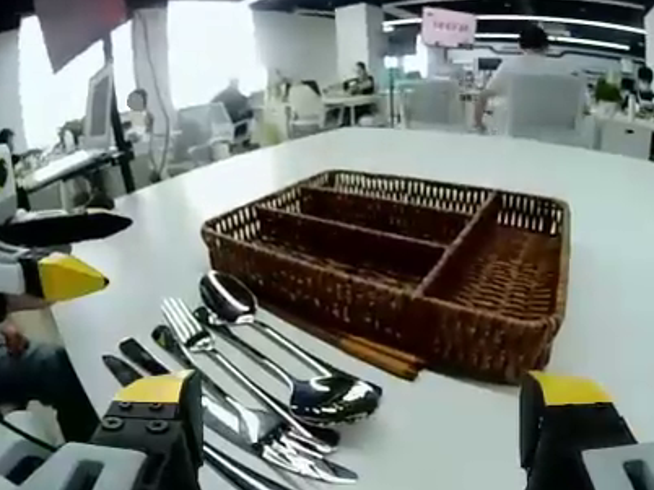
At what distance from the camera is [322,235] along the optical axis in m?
0.359

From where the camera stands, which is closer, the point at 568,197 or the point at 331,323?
the point at 331,323

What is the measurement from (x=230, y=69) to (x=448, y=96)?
3.490 m

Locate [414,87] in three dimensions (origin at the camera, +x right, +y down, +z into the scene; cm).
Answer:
(54.5, -101.3, 199.3)

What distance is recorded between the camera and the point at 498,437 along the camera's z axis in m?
0.157

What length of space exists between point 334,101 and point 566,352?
3.884 m

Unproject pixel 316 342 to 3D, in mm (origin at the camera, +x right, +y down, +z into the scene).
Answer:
(-9, 75, 257)

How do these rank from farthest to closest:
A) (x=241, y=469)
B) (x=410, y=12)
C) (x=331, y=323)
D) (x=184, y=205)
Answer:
(x=410, y=12) → (x=184, y=205) → (x=331, y=323) → (x=241, y=469)

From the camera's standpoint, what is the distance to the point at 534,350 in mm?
175

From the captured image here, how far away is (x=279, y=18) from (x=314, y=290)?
5.523 metres

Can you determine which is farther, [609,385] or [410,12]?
[410,12]

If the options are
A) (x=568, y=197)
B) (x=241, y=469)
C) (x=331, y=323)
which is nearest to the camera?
(x=241, y=469)

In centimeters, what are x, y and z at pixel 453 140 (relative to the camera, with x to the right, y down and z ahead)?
(37.5, -31.3, 95.2)

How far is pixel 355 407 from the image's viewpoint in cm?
16.9

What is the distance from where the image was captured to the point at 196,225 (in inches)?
19.93

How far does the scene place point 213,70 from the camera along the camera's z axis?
4040 mm

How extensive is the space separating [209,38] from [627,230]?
16.121ft

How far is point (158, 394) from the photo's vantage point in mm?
91

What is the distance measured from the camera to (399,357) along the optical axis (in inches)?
8.85

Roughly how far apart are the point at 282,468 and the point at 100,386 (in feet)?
0.545

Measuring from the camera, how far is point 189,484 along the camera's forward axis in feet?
0.230

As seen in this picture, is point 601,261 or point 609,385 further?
point 601,261

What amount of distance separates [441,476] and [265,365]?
14.4cm
